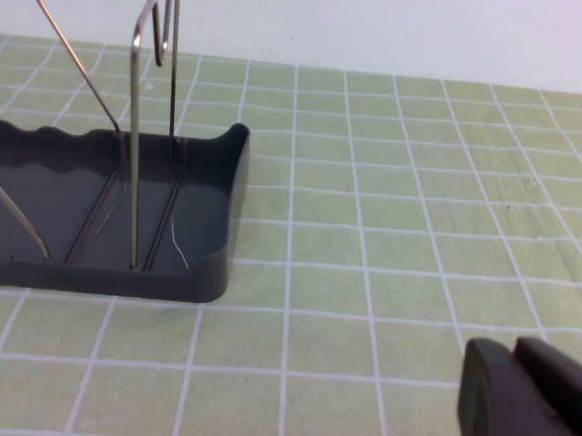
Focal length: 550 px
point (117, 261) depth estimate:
14.2 inches
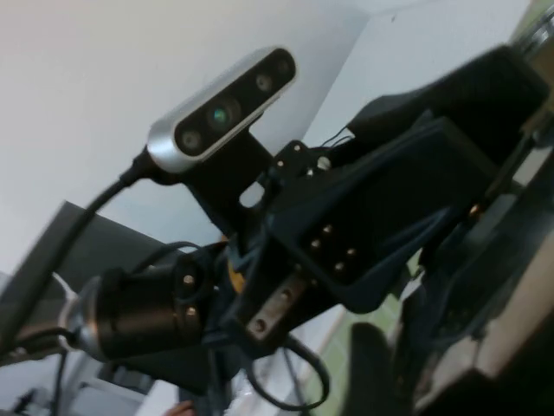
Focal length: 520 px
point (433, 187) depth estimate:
6.3 inches
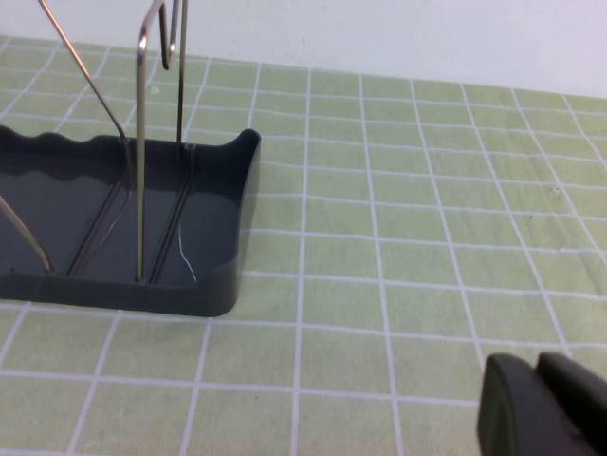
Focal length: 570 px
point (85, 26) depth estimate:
23.0 inches
